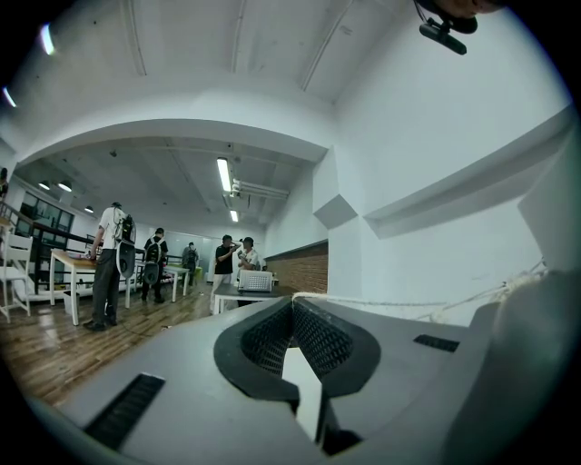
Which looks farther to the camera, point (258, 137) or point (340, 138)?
point (340, 138)

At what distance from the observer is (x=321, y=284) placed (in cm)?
164.3

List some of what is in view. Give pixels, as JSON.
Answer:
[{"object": "cord", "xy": [399, 302]}]

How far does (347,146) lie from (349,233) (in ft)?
2.630

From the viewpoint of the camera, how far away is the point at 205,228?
17.630ft

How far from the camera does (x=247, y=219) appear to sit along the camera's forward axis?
19.719 ft

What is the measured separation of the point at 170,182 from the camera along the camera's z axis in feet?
11.936

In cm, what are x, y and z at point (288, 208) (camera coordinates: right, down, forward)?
(-3.1, -49.0, 319.6)

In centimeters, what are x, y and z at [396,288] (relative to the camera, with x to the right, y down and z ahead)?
(68.1, 37.9, 70.7)

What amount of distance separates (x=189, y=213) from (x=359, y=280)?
21.703 feet

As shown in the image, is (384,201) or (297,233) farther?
(297,233)

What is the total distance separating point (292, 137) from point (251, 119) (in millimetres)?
377

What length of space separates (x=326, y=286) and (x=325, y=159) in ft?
4.545

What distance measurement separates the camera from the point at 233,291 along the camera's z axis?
5.585ft

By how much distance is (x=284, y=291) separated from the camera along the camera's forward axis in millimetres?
1900

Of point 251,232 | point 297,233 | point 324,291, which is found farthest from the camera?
point 251,232

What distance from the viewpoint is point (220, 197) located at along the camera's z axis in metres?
4.698

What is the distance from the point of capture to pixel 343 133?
3.907 feet
